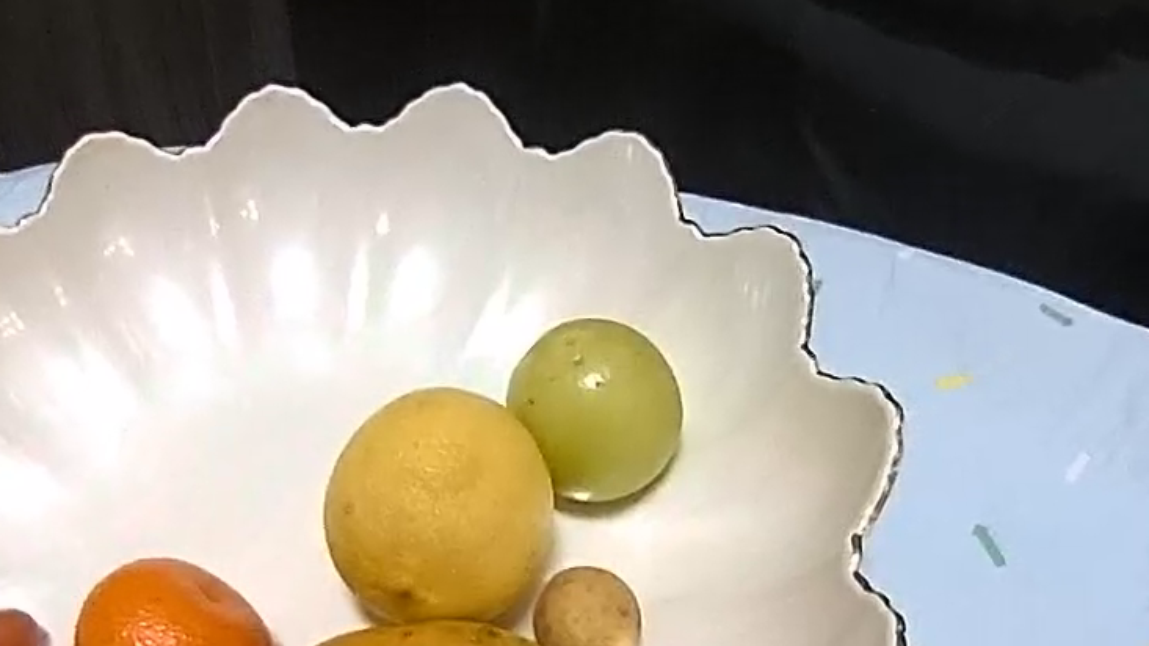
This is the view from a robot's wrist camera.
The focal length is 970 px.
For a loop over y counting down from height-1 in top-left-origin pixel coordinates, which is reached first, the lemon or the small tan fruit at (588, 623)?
the small tan fruit
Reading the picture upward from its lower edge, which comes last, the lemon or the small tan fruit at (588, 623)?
the lemon
